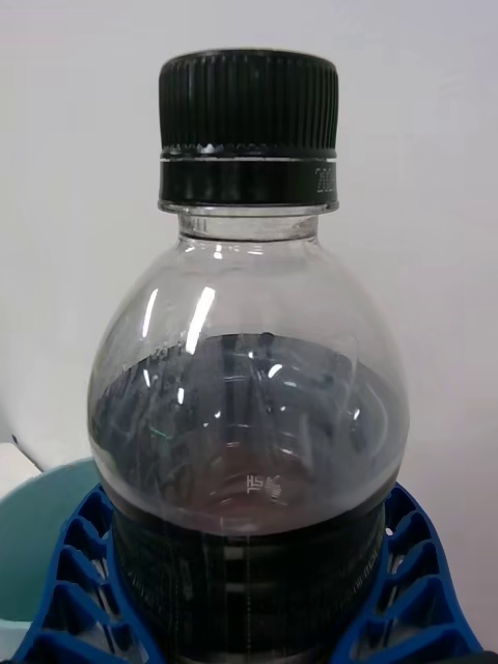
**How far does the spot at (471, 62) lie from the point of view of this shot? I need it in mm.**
220 millimeters.

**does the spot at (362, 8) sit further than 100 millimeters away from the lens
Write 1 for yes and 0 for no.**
1

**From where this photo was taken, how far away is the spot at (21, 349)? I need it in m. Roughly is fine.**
0.61 meters.

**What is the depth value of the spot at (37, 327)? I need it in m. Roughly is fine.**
0.55 meters.

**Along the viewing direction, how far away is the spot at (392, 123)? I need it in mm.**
246 millimeters.

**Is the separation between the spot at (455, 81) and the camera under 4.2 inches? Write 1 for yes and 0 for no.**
0

